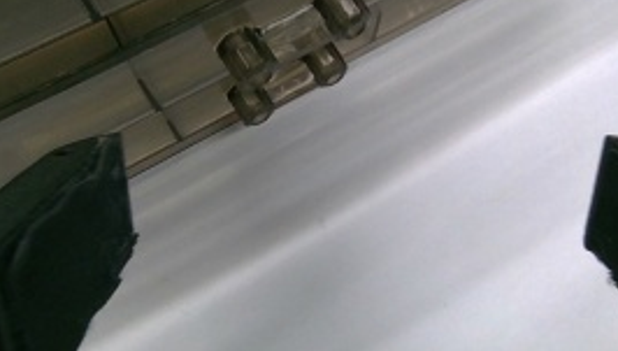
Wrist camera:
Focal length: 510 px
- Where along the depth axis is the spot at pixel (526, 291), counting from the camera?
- Approx. 15.3 cm.
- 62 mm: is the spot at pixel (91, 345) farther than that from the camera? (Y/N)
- Y.
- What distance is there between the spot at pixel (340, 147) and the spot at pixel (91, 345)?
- Approx. 9.4 cm.
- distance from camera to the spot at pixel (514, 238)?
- Approx. 15.7 cm.
